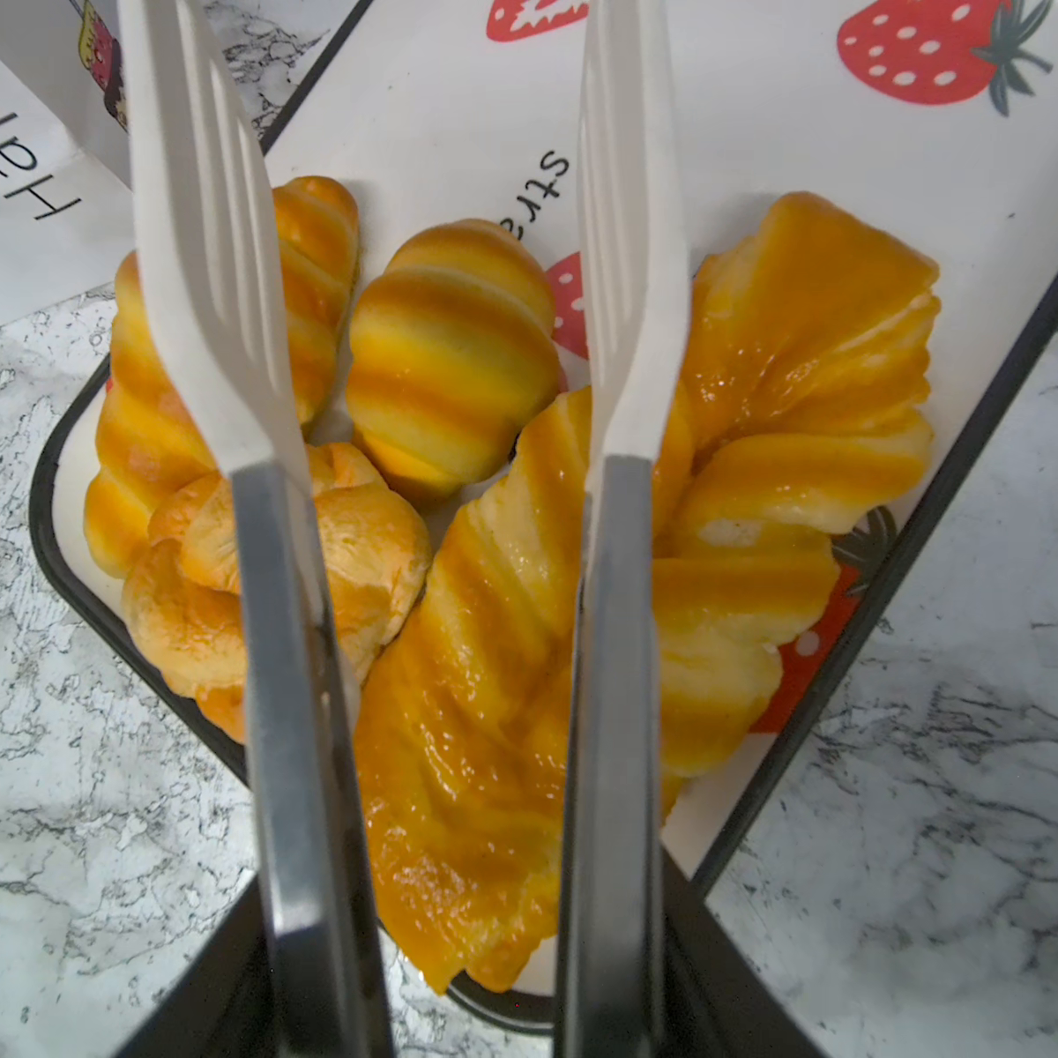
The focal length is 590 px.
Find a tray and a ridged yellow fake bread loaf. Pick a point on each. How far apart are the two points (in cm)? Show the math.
Tray: pixel (1002, 178), depth ~ 19.2 cm
Ridged yellow fake bread loaf: pixel (456, 358), depth ~ 17.2 cm
Gap across the image ~ 18.7 cm
Depth gap = 19.2 - 17.2 = 2.0 cm
Total distance = sqrt(gap across the image**2 + depth gap**2) = sqrt(18.7**2 + 2.0**2) = 18.8 cm
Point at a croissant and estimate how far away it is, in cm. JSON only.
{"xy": [796, 438], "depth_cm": 15.2}
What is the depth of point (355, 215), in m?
0.226
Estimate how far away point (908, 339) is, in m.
0.157
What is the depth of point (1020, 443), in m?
0.180
